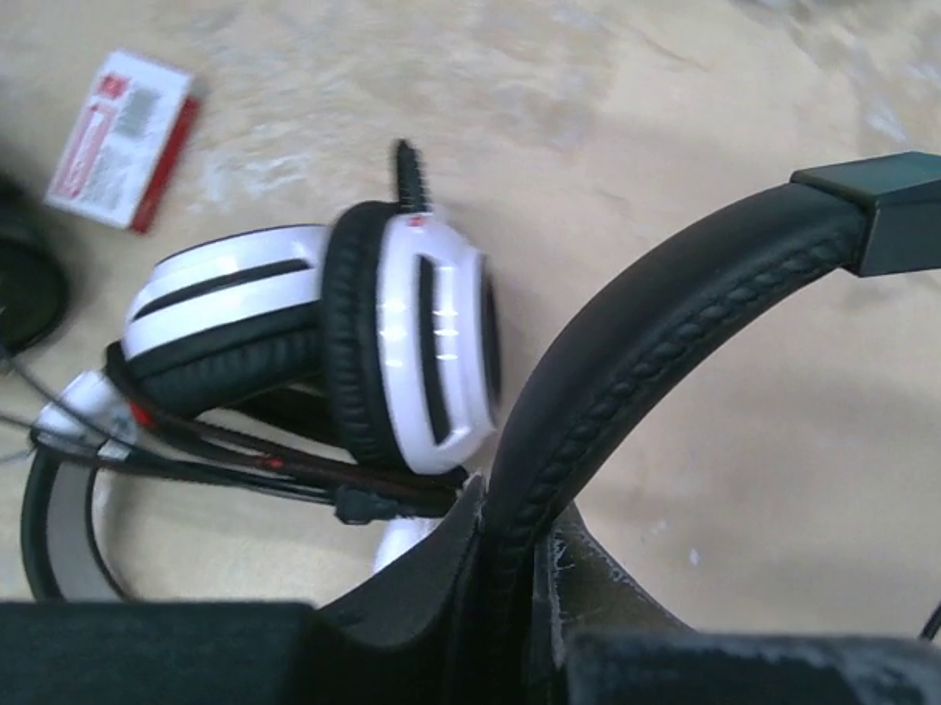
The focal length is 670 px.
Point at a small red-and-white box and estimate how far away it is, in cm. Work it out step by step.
Pixel: (142, 104)
Opposite edges: (93, 219), (159, 63)
Size in pixels = √((159 − 93)² + (219 − 63)²) = 169 px
True size ≈ 7.6 cm
Depth = focal length × true size / size in pixels = 670 × 7.6 / 169 = 30.1 cm
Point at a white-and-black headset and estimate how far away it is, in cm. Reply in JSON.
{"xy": [315, 326], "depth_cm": 21.4}
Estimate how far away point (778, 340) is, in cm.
32.1
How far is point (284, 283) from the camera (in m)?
0.214
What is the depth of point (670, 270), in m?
0.088
